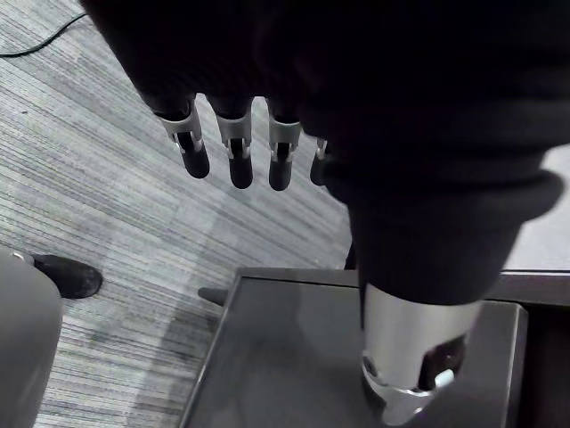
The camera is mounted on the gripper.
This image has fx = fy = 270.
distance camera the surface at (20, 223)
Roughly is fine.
0.45 meters

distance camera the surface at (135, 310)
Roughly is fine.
0.53 meters

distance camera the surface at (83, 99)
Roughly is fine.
0.51 meters

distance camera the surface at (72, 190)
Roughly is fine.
0.49 meters

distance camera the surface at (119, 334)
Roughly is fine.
0.52 meters

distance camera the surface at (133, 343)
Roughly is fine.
0.53 meters

